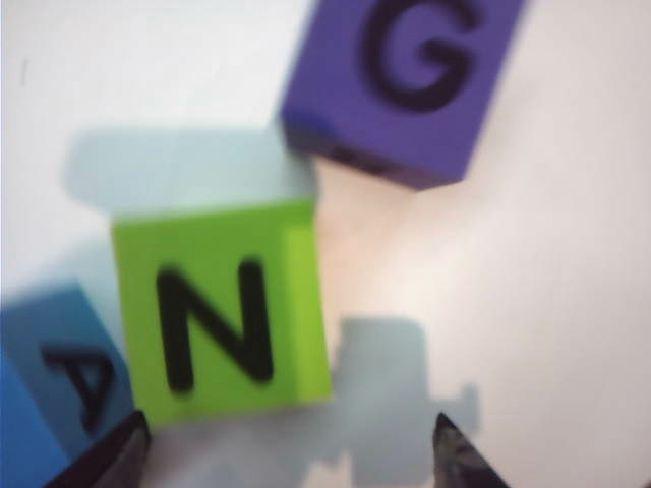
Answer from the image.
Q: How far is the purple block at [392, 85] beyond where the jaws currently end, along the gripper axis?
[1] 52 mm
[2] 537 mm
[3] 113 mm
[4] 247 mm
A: [1]
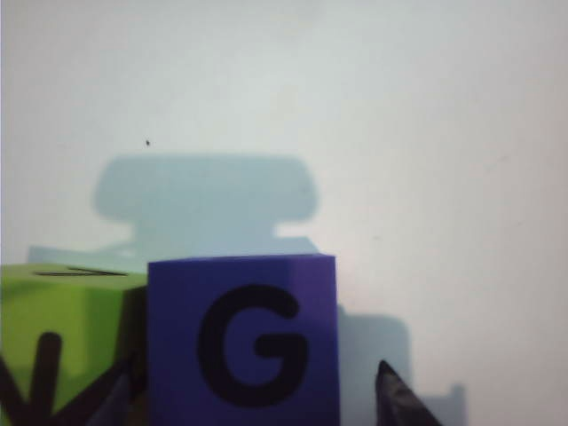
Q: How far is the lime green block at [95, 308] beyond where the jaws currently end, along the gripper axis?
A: 15 mm
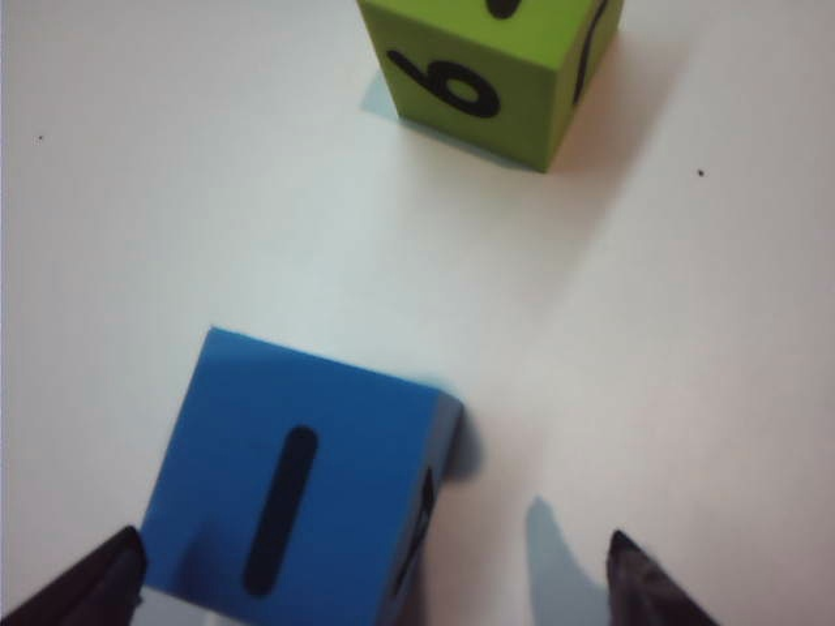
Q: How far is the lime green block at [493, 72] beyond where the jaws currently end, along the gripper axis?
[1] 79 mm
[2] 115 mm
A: [1]
